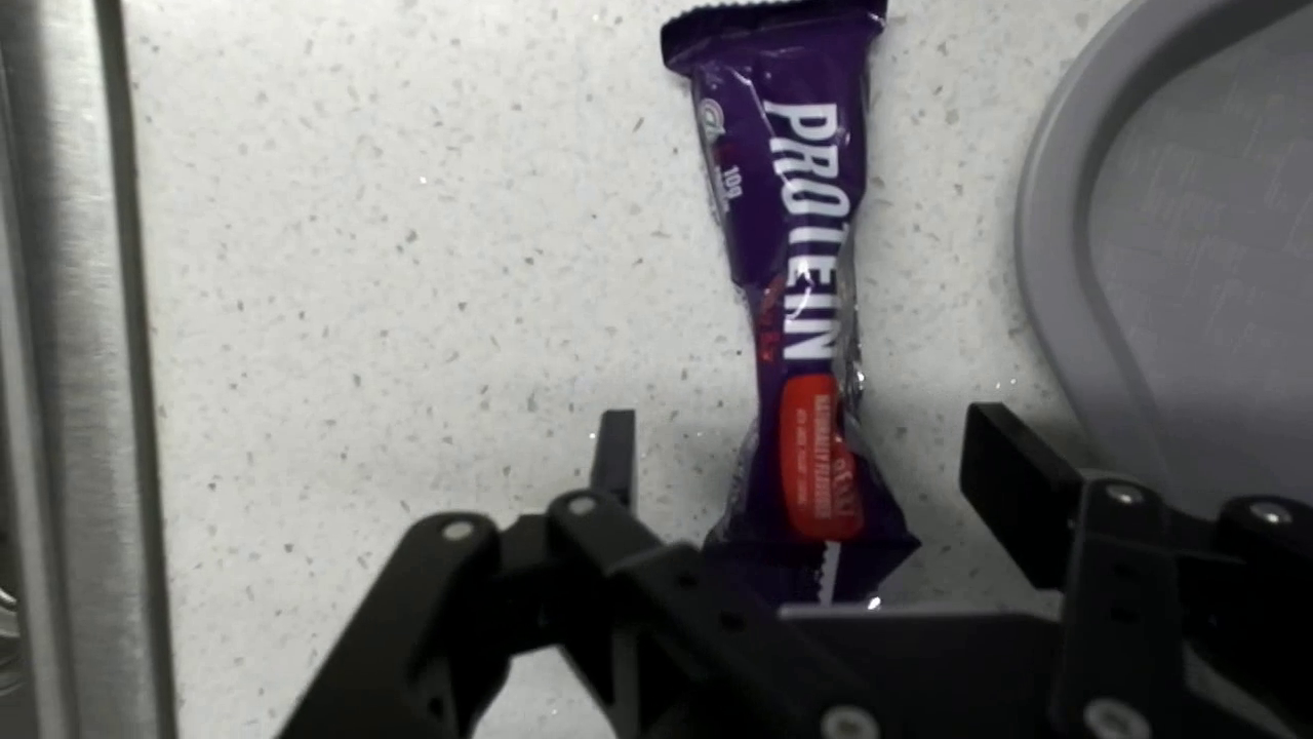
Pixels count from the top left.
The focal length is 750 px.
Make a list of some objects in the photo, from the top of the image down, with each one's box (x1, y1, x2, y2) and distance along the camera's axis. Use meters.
1. gray plastic tray: [1016, 0, 1313, 515], 0.173 m
2. purple protein bar: [662, 0, 919, 604], 0.158 m
3. stainless steel sink: [0, 0, 175, 739], 0.221 m

